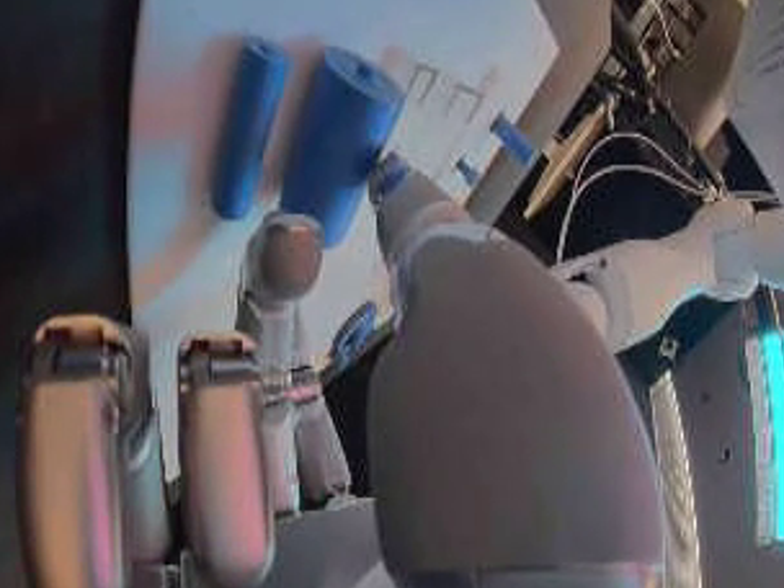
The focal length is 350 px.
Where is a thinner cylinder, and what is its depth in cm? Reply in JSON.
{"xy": [251, 125], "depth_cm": 9.6}
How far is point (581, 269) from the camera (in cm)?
38.6
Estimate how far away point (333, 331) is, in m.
0.36
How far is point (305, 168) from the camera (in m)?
0.13
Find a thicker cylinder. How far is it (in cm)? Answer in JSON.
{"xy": [344, 137], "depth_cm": 11.4}
